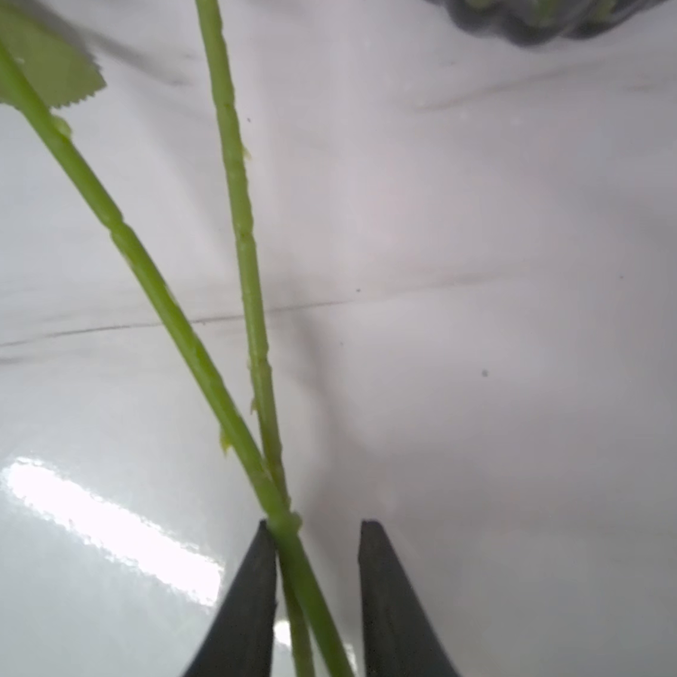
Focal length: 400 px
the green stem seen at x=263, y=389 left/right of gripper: left
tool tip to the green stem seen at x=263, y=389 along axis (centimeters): 3
